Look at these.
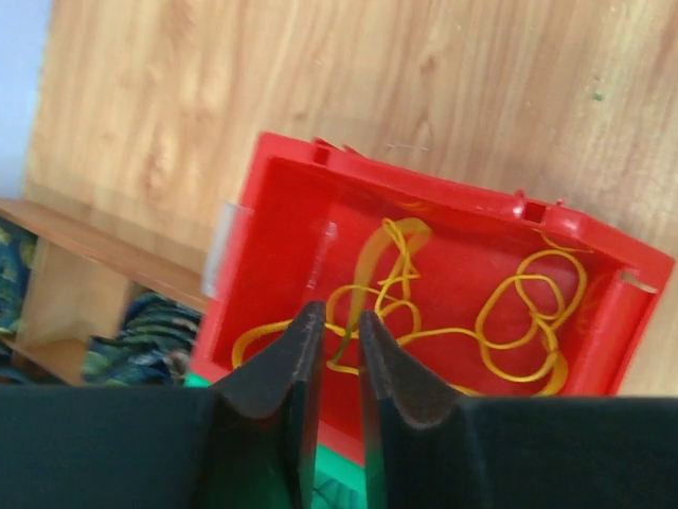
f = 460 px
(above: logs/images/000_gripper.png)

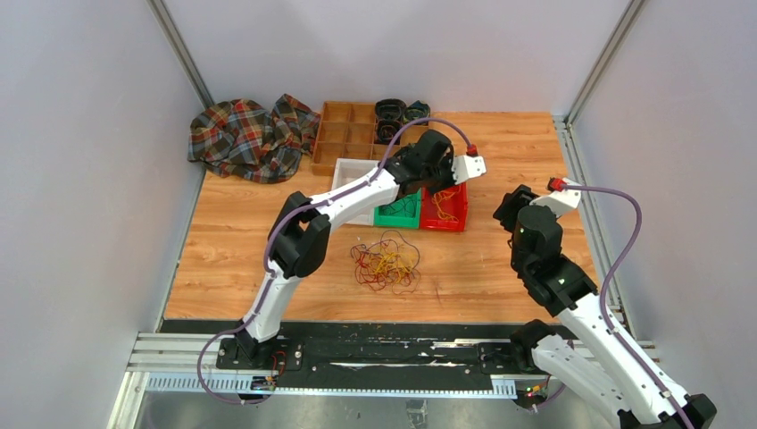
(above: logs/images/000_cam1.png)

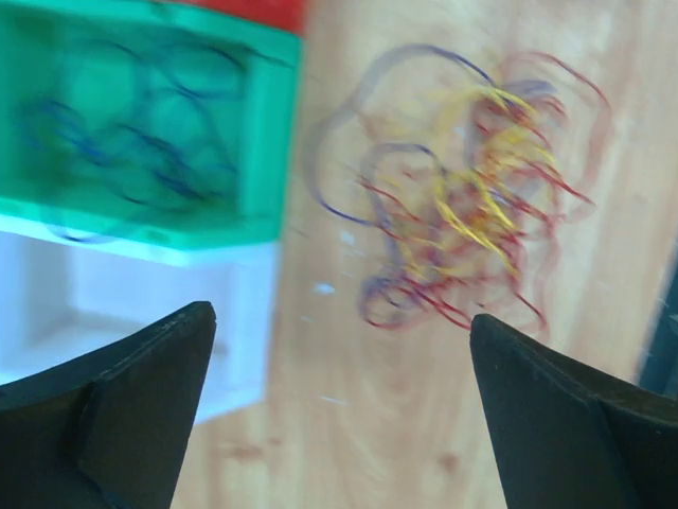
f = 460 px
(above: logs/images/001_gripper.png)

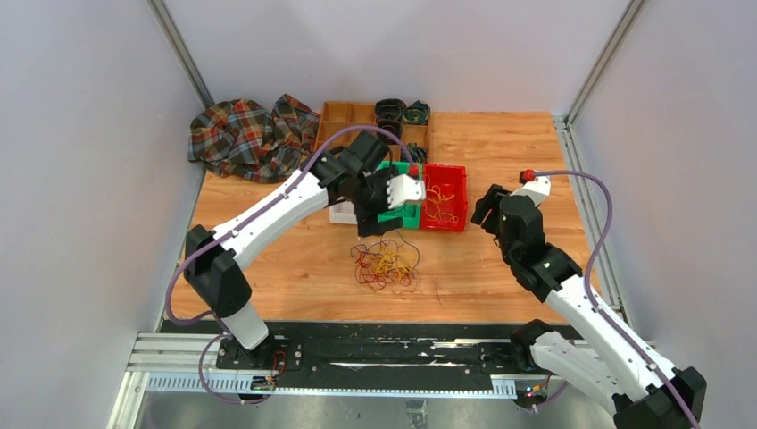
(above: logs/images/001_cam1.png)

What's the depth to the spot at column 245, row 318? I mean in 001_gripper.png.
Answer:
29.9 centimeters
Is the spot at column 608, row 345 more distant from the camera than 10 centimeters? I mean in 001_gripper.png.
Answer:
Yes
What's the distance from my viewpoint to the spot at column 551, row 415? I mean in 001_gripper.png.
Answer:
8.9 centimeters
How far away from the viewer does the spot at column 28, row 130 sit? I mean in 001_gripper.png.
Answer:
29.1 centimeters
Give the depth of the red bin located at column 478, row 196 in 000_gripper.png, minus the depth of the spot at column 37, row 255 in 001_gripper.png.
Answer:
-14.6 centimeters
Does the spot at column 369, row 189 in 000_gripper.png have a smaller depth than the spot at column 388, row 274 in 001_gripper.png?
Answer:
Yes
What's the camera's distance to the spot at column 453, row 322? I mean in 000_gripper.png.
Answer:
24.7 centimeters
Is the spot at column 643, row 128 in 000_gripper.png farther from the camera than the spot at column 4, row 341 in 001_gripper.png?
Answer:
No
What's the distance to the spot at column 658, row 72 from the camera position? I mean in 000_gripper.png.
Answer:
21.2 centimeters
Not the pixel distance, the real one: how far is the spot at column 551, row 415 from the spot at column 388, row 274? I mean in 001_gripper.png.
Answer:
23.4 centimeters
